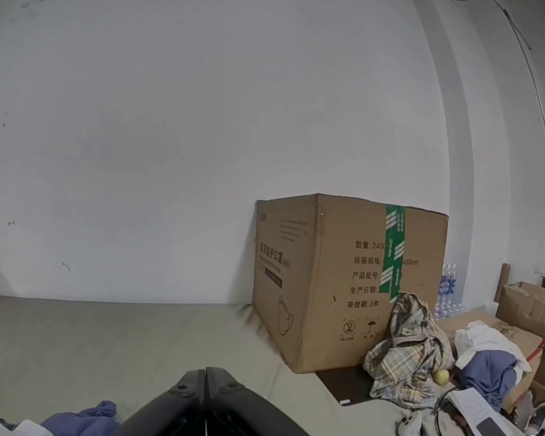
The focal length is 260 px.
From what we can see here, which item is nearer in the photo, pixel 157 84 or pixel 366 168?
pixel 157 84

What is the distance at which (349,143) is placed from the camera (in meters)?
1.34

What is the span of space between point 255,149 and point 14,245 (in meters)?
1.30

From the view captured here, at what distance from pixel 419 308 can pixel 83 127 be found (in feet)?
4.83

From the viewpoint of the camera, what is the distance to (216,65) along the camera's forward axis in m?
1.12

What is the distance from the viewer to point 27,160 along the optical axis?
0.85 metres

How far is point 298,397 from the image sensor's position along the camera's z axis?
534mm

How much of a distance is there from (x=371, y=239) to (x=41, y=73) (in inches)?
64.57

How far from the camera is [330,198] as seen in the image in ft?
2.13

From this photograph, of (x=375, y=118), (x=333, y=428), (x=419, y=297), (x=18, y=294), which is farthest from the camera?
(x=375, y=118)

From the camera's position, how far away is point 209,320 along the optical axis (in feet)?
3.09

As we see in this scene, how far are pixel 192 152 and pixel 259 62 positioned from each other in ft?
1.92

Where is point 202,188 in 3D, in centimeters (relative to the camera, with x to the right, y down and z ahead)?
(-30.6, -13.6, 112.8)

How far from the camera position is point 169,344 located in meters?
0.70

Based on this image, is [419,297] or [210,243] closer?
[419,297]

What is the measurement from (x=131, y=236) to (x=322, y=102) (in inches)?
45.39

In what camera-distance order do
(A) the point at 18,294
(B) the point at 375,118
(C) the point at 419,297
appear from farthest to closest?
(B) the point at 375,118, (A) the point at 18,294, (C) the point at 419,297

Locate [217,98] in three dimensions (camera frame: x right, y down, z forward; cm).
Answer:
(-22.9, -56.5, 112.9)

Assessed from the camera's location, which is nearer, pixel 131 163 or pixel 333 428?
pixel 333 428

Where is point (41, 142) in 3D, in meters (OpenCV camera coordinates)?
(-1.059, -0.428, 0.873)

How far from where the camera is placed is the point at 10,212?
821mm

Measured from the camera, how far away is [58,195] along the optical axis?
0.91m

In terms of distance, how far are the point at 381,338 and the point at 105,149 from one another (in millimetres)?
1313
